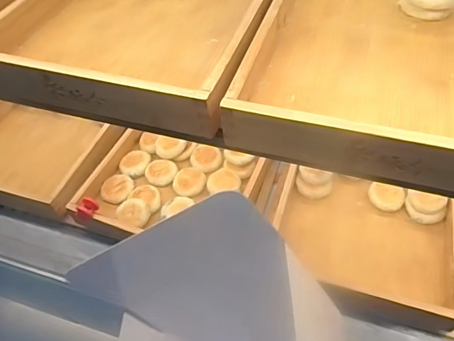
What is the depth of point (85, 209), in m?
0.68
